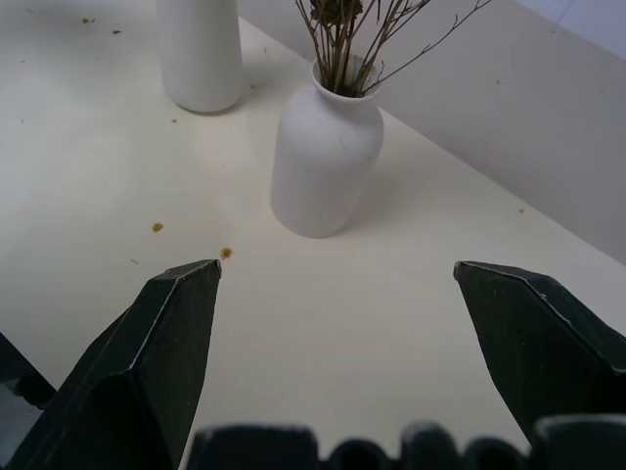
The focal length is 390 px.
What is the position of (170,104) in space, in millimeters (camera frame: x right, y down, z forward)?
(-141, -134, 392)

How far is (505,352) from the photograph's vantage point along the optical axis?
0.081 metres

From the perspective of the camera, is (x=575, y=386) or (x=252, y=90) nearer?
(x=575, y=386)

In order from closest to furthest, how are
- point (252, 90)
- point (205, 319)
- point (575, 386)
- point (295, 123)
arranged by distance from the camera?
point (575, 386)
point (205, 319)
point (295, 123)
point (252, 90)

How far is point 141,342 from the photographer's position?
0.203ft

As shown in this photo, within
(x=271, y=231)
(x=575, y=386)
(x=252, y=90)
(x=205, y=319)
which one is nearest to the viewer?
(x=575, y=386)

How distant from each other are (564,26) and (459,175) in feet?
0.515

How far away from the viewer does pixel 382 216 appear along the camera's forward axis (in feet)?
1.202

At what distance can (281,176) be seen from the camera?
311 mm

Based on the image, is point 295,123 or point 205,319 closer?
point 205,319

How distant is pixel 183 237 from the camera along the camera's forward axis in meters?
0.314

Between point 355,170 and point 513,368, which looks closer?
point 513,368

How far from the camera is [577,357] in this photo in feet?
0.205

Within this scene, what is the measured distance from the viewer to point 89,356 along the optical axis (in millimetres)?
61

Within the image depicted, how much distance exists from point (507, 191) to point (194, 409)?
1.388 ft

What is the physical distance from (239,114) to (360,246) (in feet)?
0.629

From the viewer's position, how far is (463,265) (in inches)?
3.99

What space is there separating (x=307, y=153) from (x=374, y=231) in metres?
0.115

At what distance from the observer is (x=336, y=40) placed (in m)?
0.236

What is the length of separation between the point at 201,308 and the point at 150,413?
31mm

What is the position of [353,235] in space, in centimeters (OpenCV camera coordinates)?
(4.1, 0.1, 34.9)

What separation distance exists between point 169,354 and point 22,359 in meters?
0.259

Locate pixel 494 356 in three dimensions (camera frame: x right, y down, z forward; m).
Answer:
(0.042, 0.027, 0.085)
